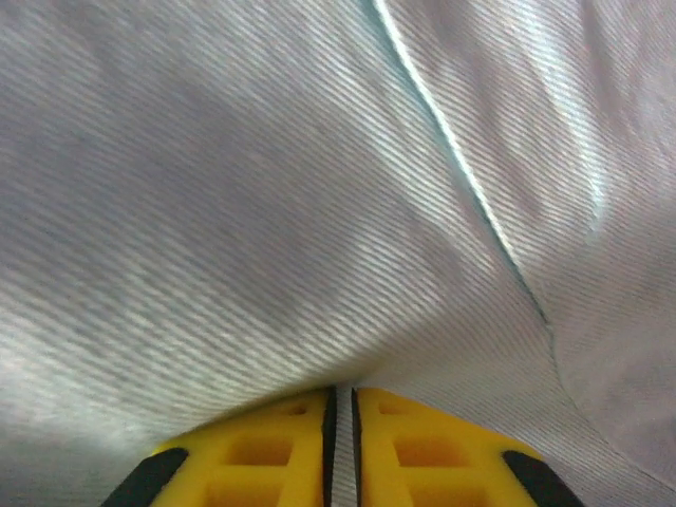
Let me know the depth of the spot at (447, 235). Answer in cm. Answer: Around 8.7cm.
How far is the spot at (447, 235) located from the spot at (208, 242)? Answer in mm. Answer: Around 48mm.
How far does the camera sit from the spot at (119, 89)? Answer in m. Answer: Around 0.064m.
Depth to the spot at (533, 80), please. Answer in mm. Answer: Around 97mm.
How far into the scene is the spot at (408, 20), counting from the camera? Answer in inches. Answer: Around 3.2in.
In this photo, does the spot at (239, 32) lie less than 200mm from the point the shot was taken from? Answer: Yep.
